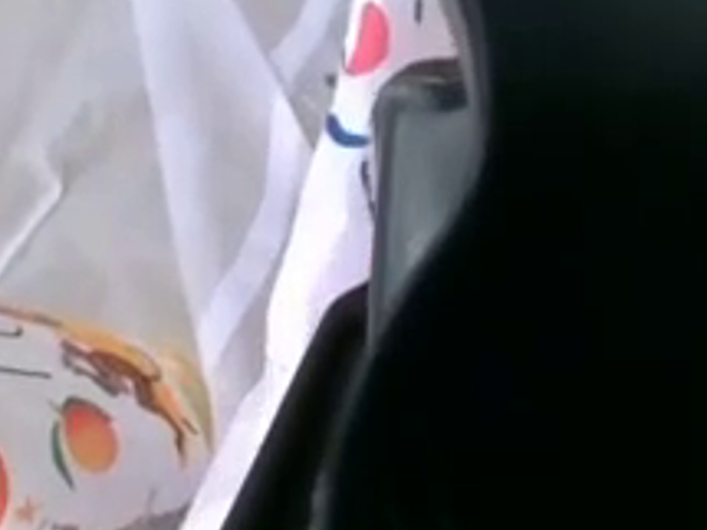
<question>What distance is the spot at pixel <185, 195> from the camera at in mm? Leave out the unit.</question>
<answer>273</answer>
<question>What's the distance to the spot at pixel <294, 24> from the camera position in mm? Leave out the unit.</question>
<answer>265</answer>
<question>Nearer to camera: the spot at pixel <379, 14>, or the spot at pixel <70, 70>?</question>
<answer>spot at pixel <379, 14></answer>
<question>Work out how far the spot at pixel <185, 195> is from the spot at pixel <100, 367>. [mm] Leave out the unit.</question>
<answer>53</answer>
